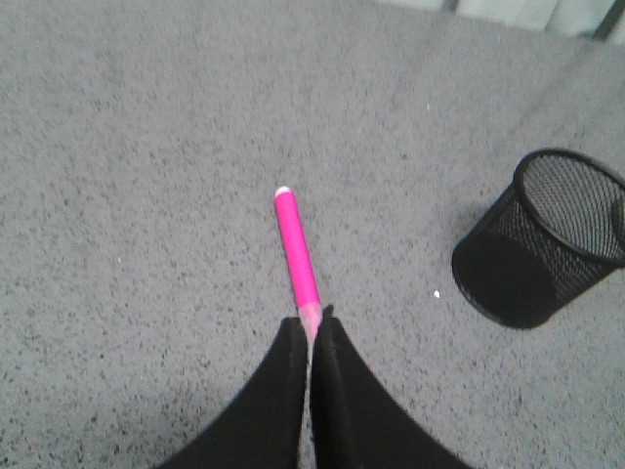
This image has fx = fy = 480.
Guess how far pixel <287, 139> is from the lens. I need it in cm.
40.4 cm
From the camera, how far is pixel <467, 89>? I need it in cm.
51.0 cm
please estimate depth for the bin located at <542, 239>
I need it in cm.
28.1 cm
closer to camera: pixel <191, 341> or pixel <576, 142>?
Pixel <191, 341>
